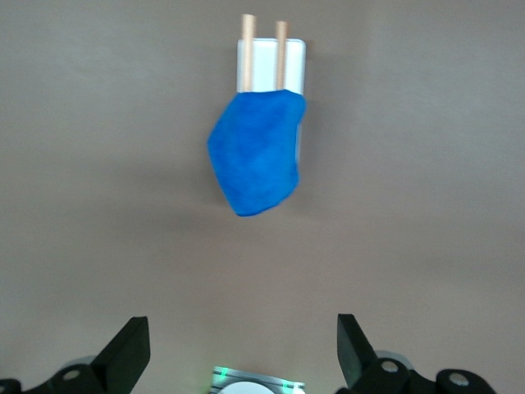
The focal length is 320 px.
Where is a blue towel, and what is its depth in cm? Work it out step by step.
Position in the image: (252, 141)
Opposite edges: (247, 215), (259, 92)
Size in pixels = sqrt((259 - 247)^2 + (215 - 92)^2) = 124 px
Real size ≈ 16.3 cm
Distance = focal length * real size / size in pixels = 320 * 16.3 / 124 = 42.1 cm
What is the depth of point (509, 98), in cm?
49.7
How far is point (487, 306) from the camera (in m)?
0.58
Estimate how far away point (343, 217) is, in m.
0.57
